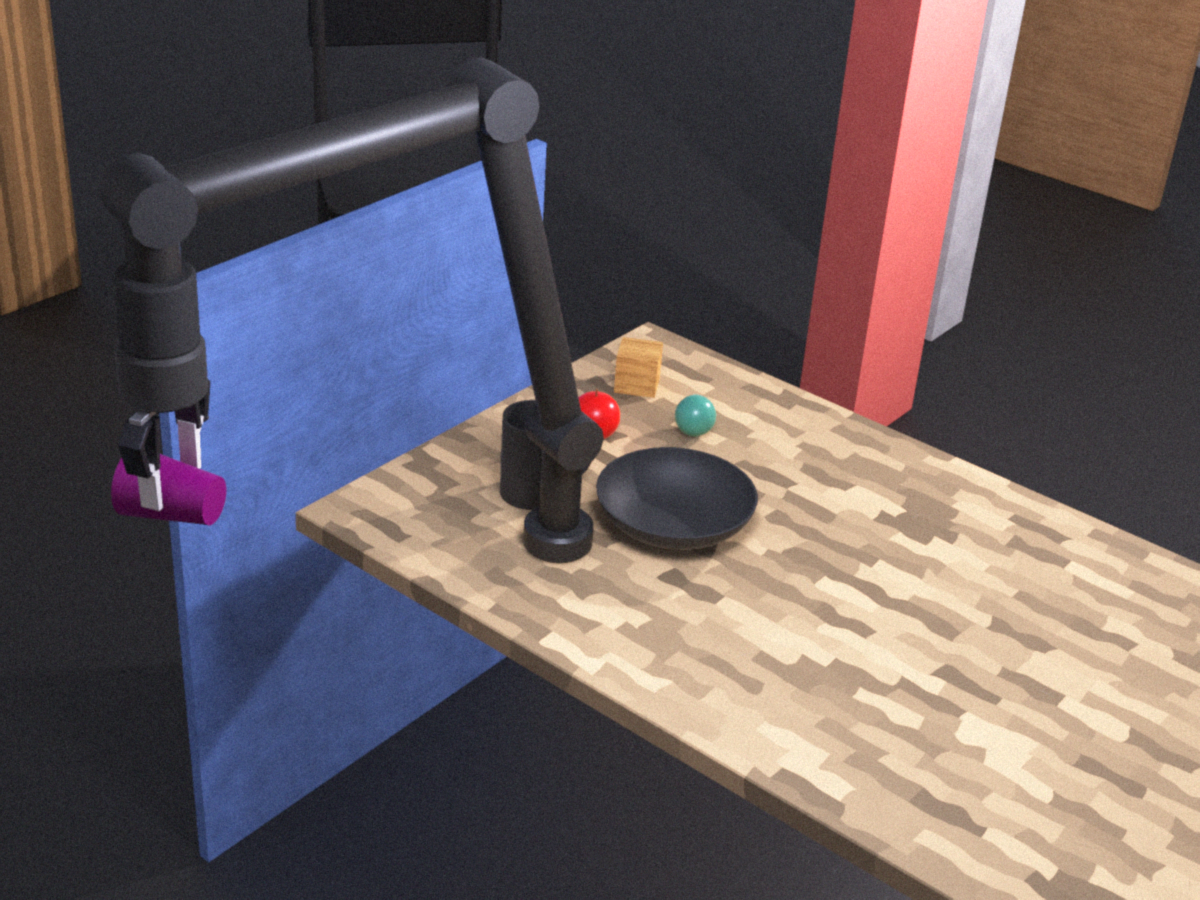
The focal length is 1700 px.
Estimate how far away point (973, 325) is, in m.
4.203
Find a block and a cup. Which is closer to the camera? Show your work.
Block: at (638, 367), depth ≈ 232.5 cm
Cup: at (177, 493), depth ≈ 164.5 cm
Compare the depths: 164.5 < 232.5
Answer: cup
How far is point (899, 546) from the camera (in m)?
2.083
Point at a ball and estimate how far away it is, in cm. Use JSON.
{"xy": [695, 415], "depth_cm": 223.3}
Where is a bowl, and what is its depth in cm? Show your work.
Location: (676, 497)
Edge pixels: (598, 498), (757, 498)
Size in the image = 757 - 598 = 159 px
Physical size ≈ 19.5 cm
Depth = focal length × physical size / size in the image = 1700 × 19.5 / 159 = 208.5 cm
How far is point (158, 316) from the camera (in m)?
1.532
